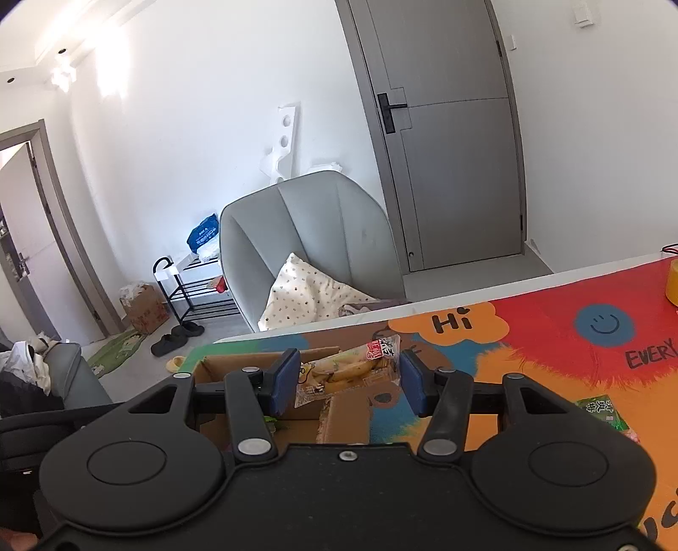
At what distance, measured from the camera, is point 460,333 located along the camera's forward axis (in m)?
0.373

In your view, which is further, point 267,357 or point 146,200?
point 146,200

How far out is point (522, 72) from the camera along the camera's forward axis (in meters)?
1.152

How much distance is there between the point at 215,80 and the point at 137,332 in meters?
1.934

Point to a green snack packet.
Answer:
[604,413]

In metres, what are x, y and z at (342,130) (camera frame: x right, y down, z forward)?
(-0.030, -0.795, 1.560)

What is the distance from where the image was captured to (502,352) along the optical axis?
0.326 m

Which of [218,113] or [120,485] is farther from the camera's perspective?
[218,113]

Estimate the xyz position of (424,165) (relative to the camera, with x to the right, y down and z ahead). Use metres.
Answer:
(0.414, -0.620, 1.615)

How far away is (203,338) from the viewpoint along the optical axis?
1.842 meters

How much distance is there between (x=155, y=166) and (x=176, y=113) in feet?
1.262

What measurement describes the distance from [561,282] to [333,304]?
554 millimetres

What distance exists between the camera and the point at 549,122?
1101 millimetres

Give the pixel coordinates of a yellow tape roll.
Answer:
[672, 282]

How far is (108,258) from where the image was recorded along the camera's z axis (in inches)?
80.16

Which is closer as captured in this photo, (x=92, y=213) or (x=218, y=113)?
(x=218, y=113)

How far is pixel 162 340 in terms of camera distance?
1784 mm

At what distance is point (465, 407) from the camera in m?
0.072

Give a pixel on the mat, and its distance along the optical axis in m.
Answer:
[564, 352], 0.291 m

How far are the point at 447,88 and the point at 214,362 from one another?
1.690 m
